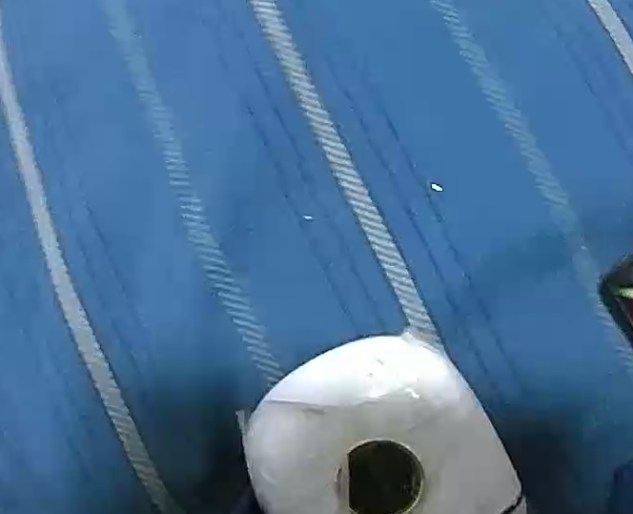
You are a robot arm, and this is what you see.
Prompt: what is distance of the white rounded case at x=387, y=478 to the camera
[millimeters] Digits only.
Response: 99

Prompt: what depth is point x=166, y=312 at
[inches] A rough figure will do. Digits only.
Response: 5

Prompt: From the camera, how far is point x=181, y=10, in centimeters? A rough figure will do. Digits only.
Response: 13

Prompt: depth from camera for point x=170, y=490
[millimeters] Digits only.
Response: 118

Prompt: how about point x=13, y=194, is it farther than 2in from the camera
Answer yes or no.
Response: Yes.

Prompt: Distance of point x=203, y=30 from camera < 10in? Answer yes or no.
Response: Yes.

